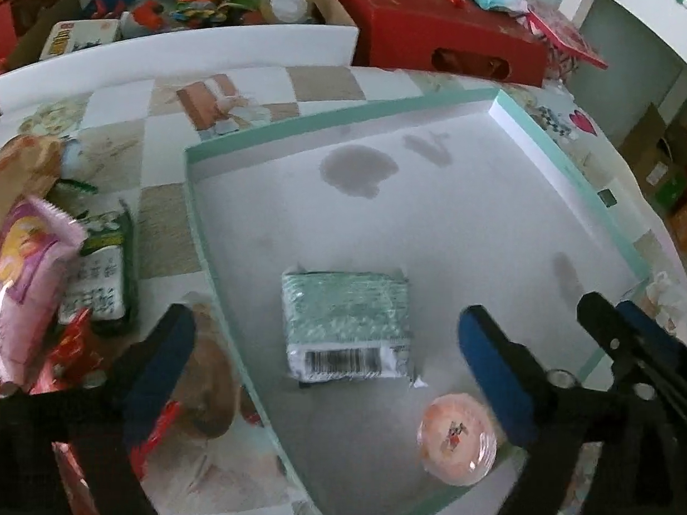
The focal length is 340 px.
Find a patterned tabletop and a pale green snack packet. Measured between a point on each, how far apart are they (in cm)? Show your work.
Patterned tabletop: pixel (171, 216), depth ~ 20.1 cm
Pale green snack packet: pixel (347, 324), depth ~ 14.8 cm
Difference across the image ~ 11.7 cm
Depth difference = 20.1 - 14.8 = 5.3 cm
Straight-line distance = sqrt(difference across the image**2 + depth difference**2) = sqrt(11.7**2 + 5.3**2) = 12.8 cm
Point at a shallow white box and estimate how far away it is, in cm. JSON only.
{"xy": [482, 99], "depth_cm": 29.3}
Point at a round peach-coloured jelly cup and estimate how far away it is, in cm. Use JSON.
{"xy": [457, 439], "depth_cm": 12.2}
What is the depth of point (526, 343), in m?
0.179
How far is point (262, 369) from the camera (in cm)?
15.7
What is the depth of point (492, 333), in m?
0.088
